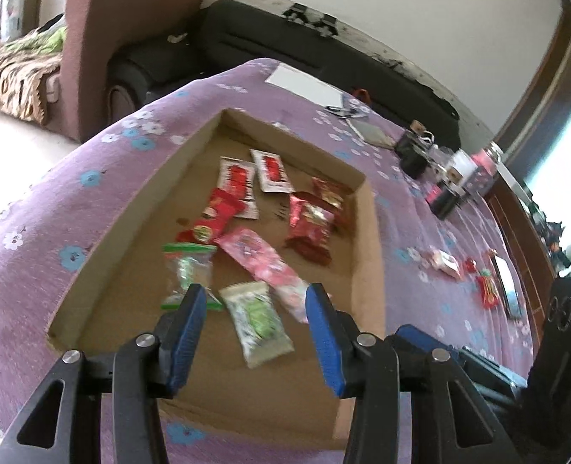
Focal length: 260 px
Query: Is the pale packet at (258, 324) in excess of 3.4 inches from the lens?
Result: yes
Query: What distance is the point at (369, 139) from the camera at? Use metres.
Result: Its depth is about 0.508 metres.
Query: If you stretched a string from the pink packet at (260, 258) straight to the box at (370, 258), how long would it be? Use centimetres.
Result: Around 11.5 centimetres.
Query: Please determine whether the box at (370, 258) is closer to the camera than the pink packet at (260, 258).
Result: no
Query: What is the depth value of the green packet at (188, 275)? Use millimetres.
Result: Looks like 165 millimetres.
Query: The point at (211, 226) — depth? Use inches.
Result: Depth: 7.7 inches.
